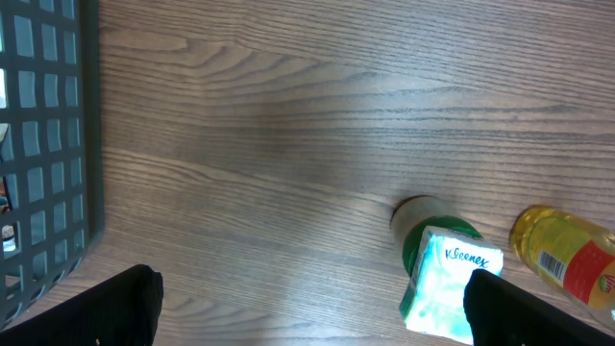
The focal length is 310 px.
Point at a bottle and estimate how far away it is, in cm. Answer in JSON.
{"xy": [567, 254], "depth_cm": 24.8}
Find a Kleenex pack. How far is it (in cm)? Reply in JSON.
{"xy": [447, 283], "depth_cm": 21.7}
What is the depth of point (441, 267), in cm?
21.6
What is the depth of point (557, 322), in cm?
6.3
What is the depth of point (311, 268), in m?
0.35
